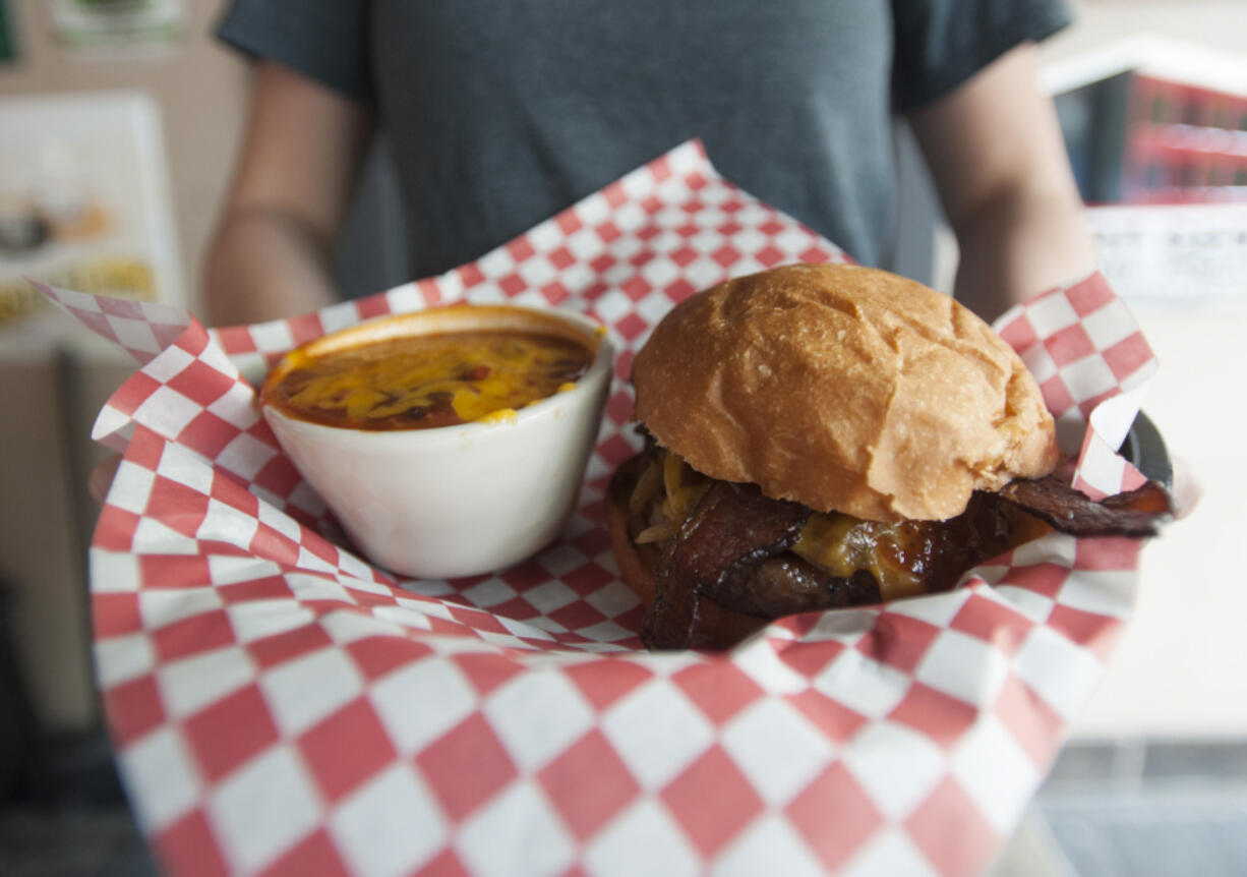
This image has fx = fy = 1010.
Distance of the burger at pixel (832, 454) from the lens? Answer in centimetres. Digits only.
25.4
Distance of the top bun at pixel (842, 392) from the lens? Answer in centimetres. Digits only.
25.8
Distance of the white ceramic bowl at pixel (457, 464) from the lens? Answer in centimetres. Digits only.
28.0
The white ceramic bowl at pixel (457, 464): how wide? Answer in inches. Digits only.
3.4
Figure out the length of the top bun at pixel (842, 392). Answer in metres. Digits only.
0.111
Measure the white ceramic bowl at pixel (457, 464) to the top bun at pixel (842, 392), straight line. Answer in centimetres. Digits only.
10.6
